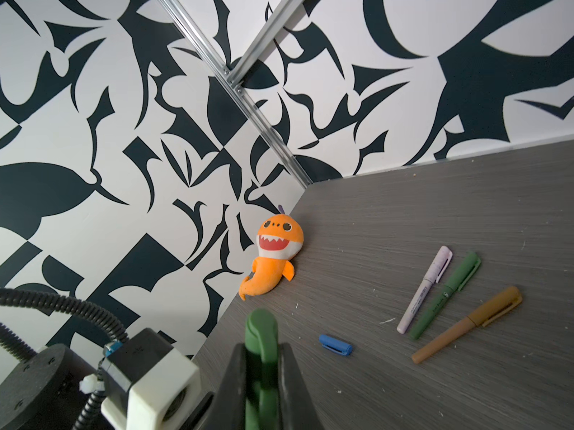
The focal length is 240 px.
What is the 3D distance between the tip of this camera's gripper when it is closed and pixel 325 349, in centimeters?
35.3

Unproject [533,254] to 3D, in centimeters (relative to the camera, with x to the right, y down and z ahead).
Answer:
(29.3, 4.5, 32.3)

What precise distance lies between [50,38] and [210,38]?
37.3 centimetres

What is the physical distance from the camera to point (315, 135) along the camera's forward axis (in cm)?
72.5

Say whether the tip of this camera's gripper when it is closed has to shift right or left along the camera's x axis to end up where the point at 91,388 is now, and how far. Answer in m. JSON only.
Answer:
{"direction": "left", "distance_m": 0.111}

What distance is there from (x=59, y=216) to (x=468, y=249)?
2.618 feet

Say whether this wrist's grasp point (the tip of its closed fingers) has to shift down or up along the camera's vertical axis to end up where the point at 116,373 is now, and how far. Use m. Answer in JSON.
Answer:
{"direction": "down", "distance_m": 0.027}

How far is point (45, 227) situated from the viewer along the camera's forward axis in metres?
0.491

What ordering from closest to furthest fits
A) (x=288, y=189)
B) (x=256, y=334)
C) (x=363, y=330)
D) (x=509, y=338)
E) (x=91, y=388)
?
(x=256, y=334), (x=91, y=388), (x=509, y=338), (x=363, y=330), (x=288, y=189)

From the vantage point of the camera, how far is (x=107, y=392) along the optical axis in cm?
12.5

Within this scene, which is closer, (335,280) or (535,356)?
(535,356)

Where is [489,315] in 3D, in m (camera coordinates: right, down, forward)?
(0.227, 0.107, 0.299)

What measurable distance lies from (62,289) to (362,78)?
807 mm

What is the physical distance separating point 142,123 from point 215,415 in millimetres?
718

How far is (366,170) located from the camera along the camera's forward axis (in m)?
0.711

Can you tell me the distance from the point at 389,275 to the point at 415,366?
0.136 m

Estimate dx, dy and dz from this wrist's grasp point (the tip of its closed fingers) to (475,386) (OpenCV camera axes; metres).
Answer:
(0.206, 0.116, 0.179)

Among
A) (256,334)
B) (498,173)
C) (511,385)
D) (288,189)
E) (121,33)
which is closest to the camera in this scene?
(256,334)

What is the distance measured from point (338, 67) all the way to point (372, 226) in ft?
1.082

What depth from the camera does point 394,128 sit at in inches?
22.71

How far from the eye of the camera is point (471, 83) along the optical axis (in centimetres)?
44.4

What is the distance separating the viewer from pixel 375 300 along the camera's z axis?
40.7 centimetres

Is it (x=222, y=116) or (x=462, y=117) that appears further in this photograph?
(x=222, y=116)

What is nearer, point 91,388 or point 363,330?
point 91,388

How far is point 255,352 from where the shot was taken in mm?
83

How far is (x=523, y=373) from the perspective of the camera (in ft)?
0.850

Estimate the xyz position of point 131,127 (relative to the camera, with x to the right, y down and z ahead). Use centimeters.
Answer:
(-41.0, -21.5, 59.3)
